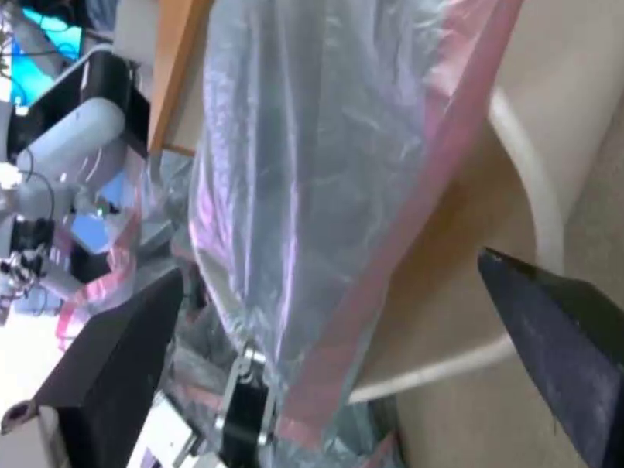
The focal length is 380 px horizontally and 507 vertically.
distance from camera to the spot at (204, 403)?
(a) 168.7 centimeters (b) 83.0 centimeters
b
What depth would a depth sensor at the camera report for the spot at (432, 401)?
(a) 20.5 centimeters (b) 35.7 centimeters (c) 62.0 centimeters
c
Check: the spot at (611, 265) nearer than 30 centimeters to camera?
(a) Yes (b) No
b
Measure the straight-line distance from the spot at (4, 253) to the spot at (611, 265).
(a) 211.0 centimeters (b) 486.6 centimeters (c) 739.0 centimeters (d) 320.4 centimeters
a
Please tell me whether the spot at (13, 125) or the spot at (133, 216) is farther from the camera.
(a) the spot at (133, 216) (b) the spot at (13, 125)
b
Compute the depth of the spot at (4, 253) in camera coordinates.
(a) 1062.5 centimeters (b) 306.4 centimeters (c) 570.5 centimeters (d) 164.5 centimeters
d
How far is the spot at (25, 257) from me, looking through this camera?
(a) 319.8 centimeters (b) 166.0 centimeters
b
